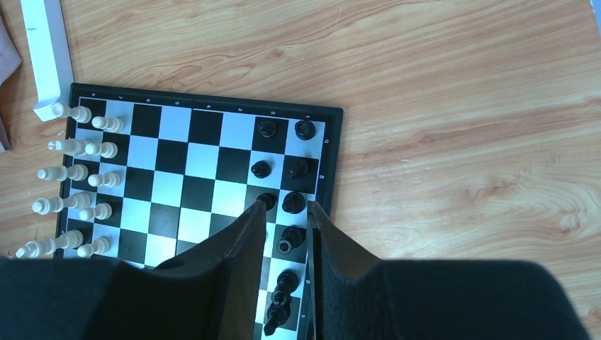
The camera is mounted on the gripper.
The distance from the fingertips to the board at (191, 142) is 0.177 metres.
